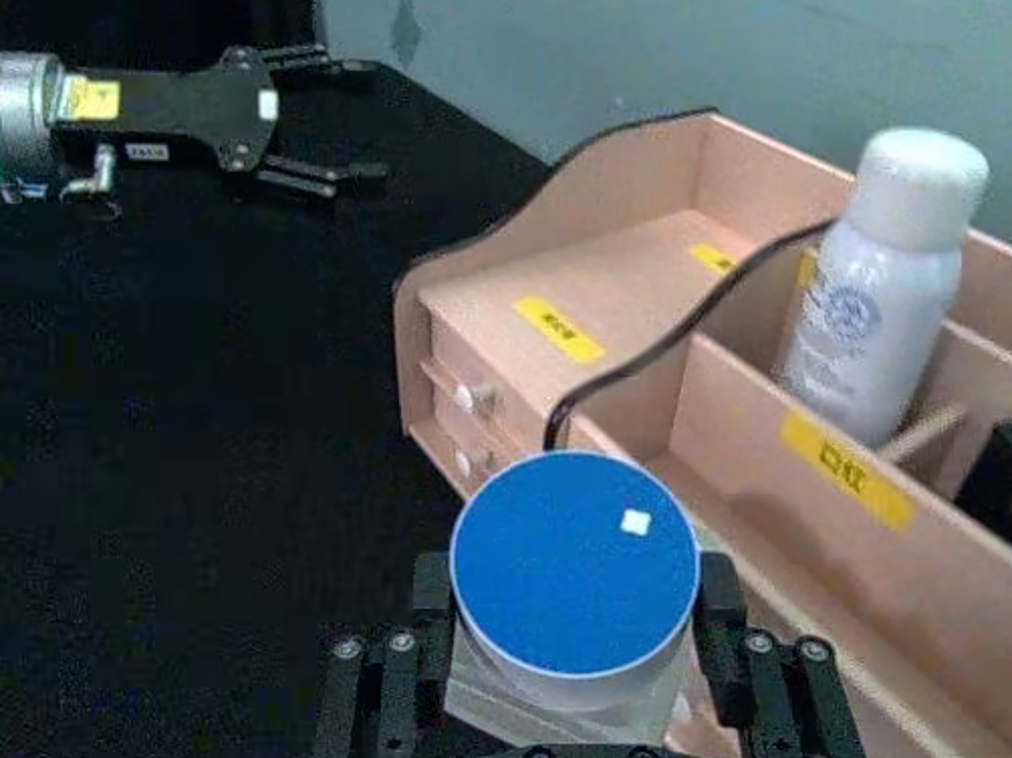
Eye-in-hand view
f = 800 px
Q1. 2 centimetres wide hole, the round blue lid pass or not
A1. no

Q2. Tell me the distance between the camera and the round blue lid. A rough figure will do. Spell it out.
A2. fifteen centimetres

